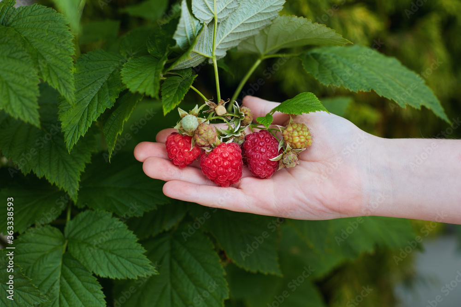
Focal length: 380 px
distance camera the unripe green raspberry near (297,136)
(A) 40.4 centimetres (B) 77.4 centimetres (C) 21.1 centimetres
(C) 21.1 centimetres
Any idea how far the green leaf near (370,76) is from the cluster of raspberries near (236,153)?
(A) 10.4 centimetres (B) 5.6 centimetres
(A) 10.4 centimetres
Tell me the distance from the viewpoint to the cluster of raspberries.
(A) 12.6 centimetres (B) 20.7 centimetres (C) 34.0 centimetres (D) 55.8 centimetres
(B) 20.7 centimetres
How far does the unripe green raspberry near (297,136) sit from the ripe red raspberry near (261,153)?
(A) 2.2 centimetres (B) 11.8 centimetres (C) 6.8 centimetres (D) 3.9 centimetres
(A) 2.2 centimetres
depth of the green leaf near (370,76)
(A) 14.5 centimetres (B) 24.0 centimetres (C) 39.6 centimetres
(B) 24.0 centimetres
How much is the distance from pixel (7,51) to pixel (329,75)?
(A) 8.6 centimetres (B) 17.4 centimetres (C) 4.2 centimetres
(B) 17.4 centimetres
